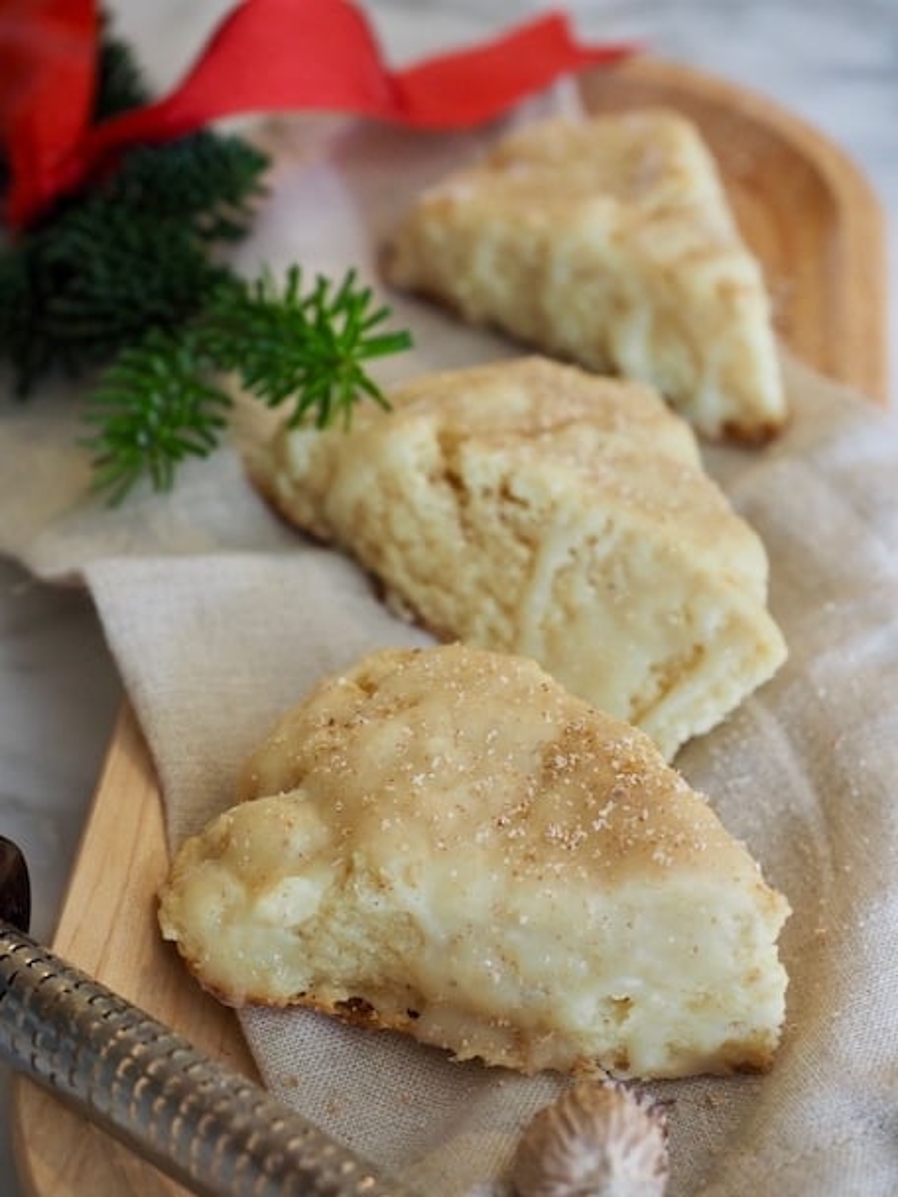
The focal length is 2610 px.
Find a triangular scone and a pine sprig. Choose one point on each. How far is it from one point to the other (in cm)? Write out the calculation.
Triangular scone: at (485, 877), depth ≈ 39.2 cm
Pine sprig: at (247, 347), depth ≈ 49.9 cm
Difference across the image ≈ 10.0 cm
Depth difference = 49.9 - 39.2 = 10.7 cm
Total distance = √(difference across the image² + depth difference²) = √(10.0² + 10.7²) = 14.6 cm
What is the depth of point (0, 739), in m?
0.472
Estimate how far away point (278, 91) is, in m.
0.572
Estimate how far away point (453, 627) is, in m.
0.474
